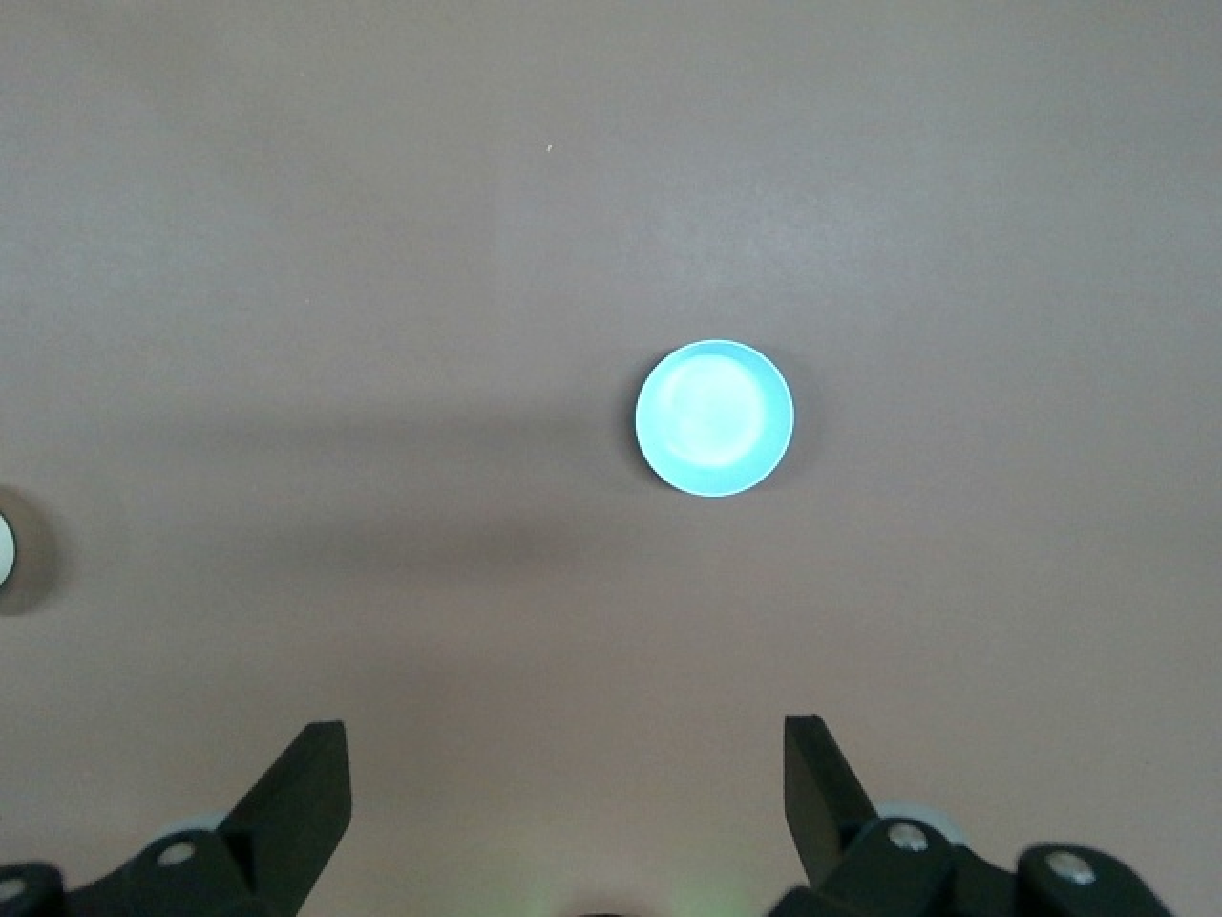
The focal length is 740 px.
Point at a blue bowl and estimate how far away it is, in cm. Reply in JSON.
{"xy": [715, 405], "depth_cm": 59.7}
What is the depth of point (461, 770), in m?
0.673
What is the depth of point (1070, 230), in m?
0.573
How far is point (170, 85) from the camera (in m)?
0.571
